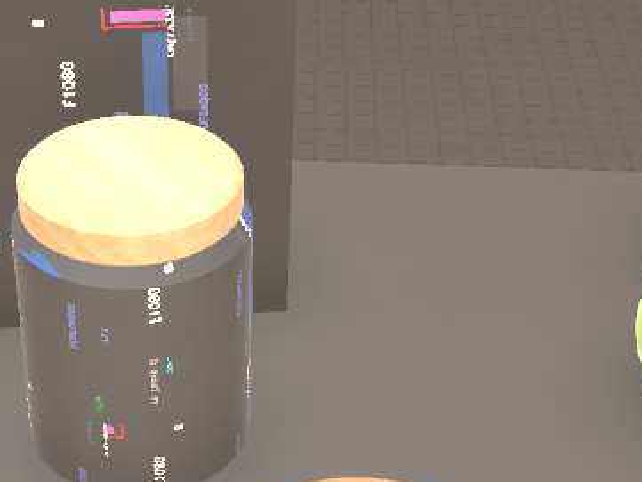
The jar at (x=134, y=303) appears at a camera distance of 0.462 m.
The depth of the surface at (x=322, y=29) is 2.481 m.
The range offset of the surface at (x=513, y=248) beyond the surface at (x=349, y=472) is 0.126 m.
